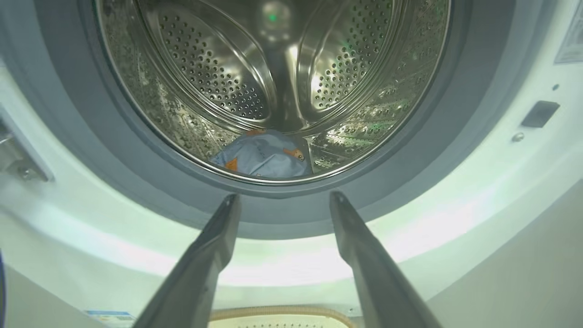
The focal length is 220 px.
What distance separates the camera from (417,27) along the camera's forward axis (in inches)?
14.22

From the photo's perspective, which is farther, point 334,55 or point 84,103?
point 334,55

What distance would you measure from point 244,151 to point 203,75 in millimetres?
201

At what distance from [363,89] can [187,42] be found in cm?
34.8

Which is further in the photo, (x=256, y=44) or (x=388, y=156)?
(x=256, y=44)

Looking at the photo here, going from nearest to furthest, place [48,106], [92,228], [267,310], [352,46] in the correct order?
[48,106]
[92,228]
[267,310]
[352,46]

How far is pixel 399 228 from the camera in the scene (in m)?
0.242

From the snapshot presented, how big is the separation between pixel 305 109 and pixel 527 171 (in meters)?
0.371

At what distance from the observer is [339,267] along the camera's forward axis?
10.64 inches

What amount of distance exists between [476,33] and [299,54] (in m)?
0.323

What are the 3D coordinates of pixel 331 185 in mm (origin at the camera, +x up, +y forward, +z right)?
(-33, 264, 48)

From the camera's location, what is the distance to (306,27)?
1.301ft

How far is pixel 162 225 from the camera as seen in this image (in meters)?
0.199

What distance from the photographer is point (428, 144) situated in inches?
7.70

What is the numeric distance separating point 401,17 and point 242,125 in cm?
37.0

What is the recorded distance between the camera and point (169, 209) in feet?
0.616

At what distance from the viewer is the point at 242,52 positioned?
1.365ft

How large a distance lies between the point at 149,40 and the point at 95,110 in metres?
0.310

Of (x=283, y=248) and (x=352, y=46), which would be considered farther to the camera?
(x=352, y=46)

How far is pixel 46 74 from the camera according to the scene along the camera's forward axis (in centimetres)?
10.9

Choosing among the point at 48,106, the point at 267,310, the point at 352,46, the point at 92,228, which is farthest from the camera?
the point at 352,46

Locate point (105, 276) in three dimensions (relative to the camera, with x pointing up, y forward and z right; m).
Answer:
(-0.119, 0.213, -0.184)

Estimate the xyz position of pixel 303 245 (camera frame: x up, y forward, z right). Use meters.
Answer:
(-0.097, 0.245, 0.015)
